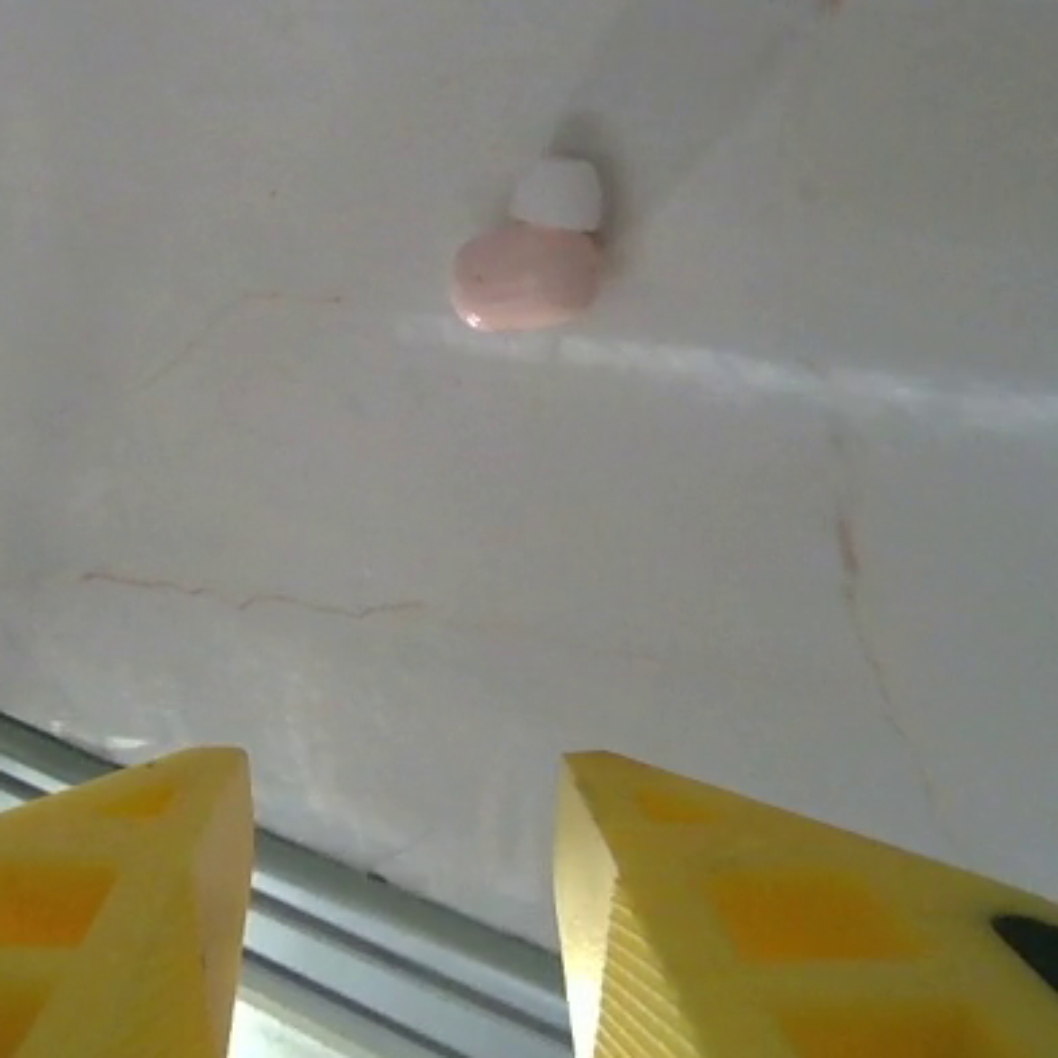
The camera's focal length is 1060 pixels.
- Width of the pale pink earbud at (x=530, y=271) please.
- 1.9 centimeters
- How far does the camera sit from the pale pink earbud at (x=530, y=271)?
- 14.7 centimeters
